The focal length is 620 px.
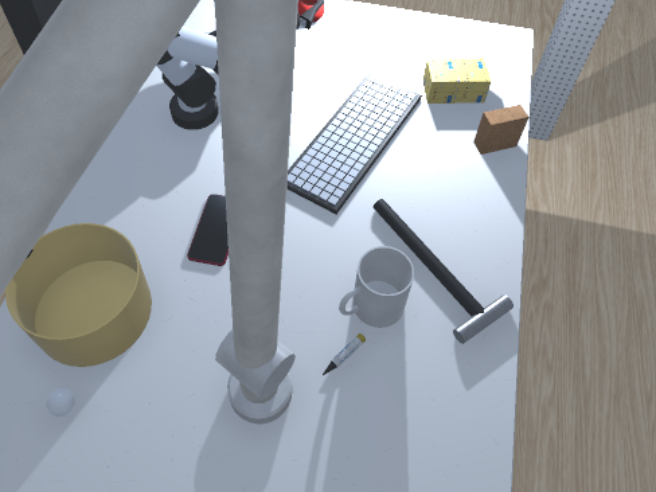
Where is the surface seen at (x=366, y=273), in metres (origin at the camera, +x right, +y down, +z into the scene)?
(0.064, 0.044, 1.050)

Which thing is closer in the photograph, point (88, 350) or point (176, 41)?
point (88, 350)

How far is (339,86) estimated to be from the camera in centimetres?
133.5

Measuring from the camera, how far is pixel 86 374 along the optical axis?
98.6cm

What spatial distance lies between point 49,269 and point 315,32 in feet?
2.629

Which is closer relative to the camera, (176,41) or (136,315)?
(136,315)

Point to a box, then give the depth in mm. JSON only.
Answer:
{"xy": [500, 129], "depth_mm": 1193}

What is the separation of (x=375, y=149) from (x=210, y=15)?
22.59 inches

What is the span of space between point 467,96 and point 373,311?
1.847 ft

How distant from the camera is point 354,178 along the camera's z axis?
1185 mm

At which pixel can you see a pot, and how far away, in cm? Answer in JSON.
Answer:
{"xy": [81, 295], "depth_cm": 105.1}

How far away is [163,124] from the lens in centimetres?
126.2

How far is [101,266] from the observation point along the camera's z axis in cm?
108.0

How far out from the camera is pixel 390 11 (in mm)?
1476

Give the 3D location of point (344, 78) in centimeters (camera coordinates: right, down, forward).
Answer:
(3.8, -37.2, 134.9)

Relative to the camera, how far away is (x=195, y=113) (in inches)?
48.57

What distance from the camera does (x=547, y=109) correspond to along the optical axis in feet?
7.234

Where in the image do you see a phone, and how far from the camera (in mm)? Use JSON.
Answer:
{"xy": [211, 234], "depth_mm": 1118}

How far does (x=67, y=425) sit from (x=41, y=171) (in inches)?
29.86
